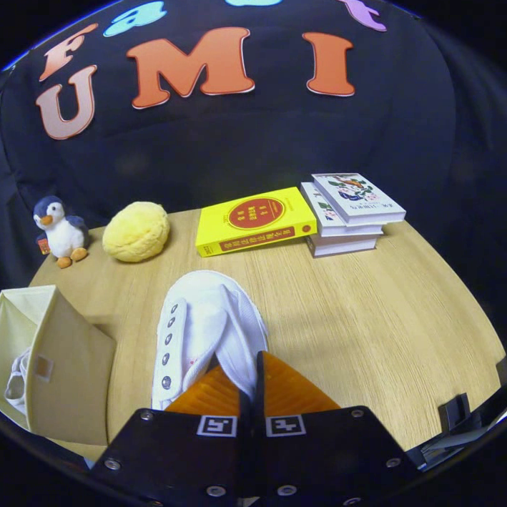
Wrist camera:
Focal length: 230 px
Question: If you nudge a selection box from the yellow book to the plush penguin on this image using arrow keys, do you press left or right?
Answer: left

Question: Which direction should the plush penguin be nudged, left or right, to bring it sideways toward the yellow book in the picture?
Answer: right

